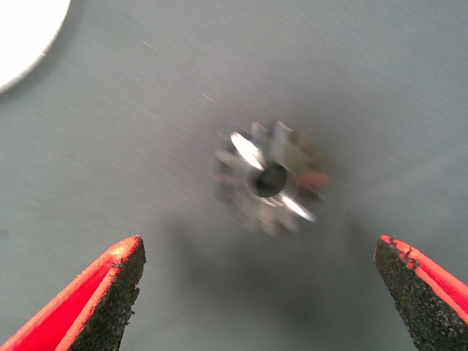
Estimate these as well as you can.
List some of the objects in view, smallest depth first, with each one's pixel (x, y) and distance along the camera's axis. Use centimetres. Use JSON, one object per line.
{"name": "white round object", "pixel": [28, 28], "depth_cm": 11.1}
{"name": "silver metal gear", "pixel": [256, 203], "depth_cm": 11.8}

